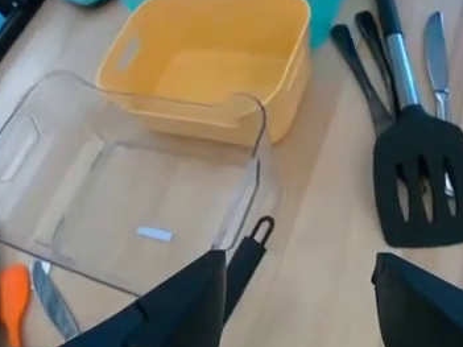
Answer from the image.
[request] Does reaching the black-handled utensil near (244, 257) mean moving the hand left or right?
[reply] I'm going with left.
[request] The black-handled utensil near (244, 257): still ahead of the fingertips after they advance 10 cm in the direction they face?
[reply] yes
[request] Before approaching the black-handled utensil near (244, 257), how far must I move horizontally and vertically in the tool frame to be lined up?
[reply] The gripper should go 2.0 cm left and 8.4 cm down.
